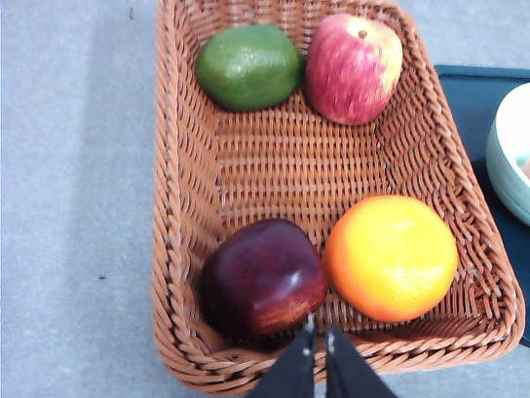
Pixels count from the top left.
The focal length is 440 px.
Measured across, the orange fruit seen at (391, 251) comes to 73 mm.
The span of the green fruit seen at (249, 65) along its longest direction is 78 mm.
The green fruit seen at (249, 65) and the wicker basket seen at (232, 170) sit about 73 mm from each other.
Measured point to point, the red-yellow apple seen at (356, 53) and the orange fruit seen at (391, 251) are 147 mm apart.
